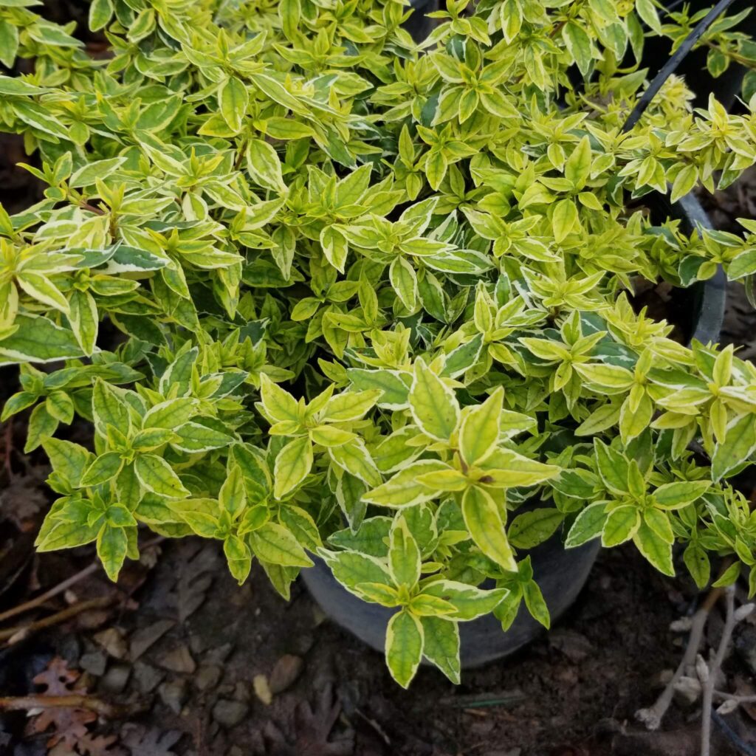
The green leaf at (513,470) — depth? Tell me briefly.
Somewhere near 438 millimeters.
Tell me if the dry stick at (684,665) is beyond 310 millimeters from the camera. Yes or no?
Yes.
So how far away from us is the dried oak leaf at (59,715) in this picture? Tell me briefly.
731 millimeters, roughly.
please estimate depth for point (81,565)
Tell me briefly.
802 millimeters.
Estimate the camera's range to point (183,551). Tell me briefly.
Looks like 811 millimeters.
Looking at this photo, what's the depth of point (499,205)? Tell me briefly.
Its depth is about 565 millimeters.
